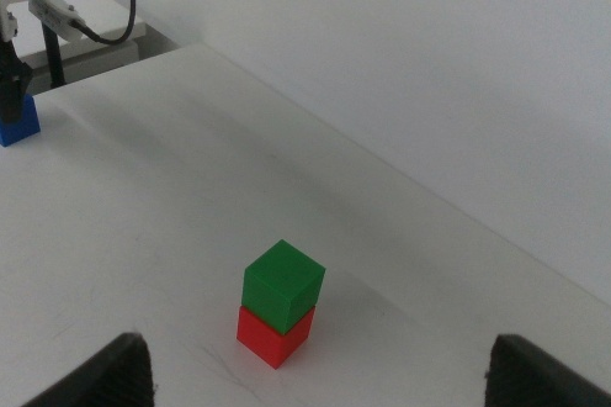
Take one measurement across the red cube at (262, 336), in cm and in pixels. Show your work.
True span ≈ 6.7 cm
Edges: (237, 336), (306, 338)
Span in pixels = √((306 - 237)² + (338 - 336)²) = 69 px
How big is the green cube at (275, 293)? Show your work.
True span ≈ 6.9 cm
Edges: (259, 316), (304, 254)
Span in pixels = √((304 - 259)² + (316 - 254)²) = 77 px
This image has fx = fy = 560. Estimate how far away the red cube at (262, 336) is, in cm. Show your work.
Depth = focal length × true span / span in pixels = 560 × 6.7 / 69 = 54.4 cm
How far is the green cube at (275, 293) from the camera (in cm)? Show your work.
Depth = focal length × true span / span in pixels = 560 × 6.9 / 77 = 50.2 cm
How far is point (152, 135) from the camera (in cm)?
74.2
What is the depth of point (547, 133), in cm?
60.5
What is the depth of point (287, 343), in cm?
51.7
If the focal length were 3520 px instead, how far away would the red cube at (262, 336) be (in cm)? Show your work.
Depth = focal length × true span / span in pixels = 3520 × 6.7 / 69 = 341.8 cm
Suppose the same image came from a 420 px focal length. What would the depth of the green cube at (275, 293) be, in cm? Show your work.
Depth = focal length × true span / span in pixels = 420 × 6.9 / 77 = 37.6 cm
